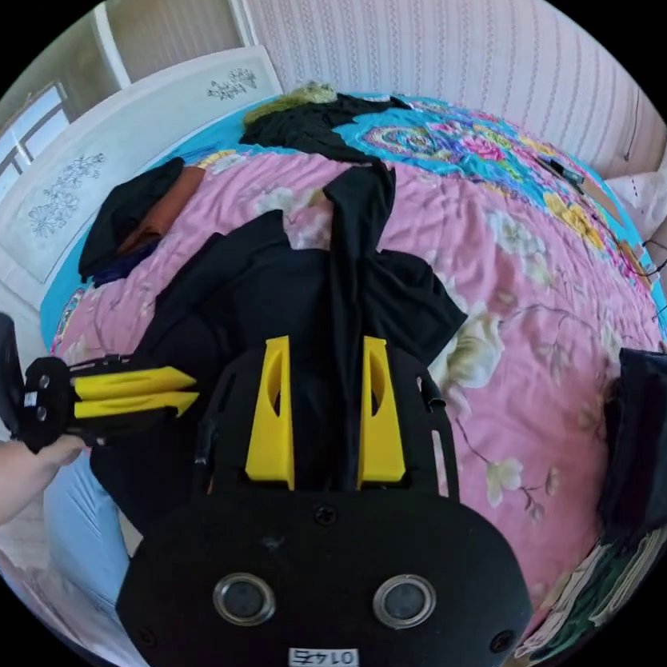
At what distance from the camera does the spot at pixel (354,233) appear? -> 30.0 centimetres
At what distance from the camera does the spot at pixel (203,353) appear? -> 24.4 centimetres
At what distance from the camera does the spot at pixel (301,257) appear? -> 29.7 centimetres
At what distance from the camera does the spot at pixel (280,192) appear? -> 38.7 centimetres
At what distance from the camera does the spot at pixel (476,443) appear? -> 19.0 centimetres
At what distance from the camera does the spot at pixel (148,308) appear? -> 30.8 centimetres
